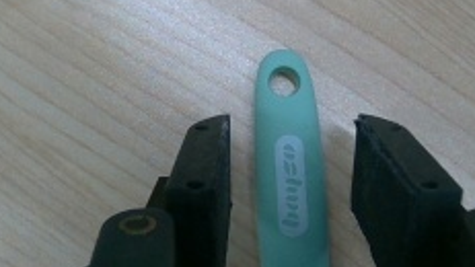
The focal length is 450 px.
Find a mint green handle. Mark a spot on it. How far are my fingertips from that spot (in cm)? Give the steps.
Where the fingertips would meet: at (291, 148), depth ≈ 11.2 cm
Mint green handle: at (290, 189), depth ≈ 11.3 cm
Forward = object depth - fingertip depth = 11.3 - 11.2 = 0.1 cm
Right of the fingertips ≈ 0.0 cm
Down from the fingertips ≈ 1.0 cm
Distance = sqrt(forward^2 + right^2 + down^2) = sqrt(0.1^2 + 0.0^2 + 1.0^2) = 1.0 cm
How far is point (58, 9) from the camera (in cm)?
12.3
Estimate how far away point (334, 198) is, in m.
0.118
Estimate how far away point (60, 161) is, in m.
0.119
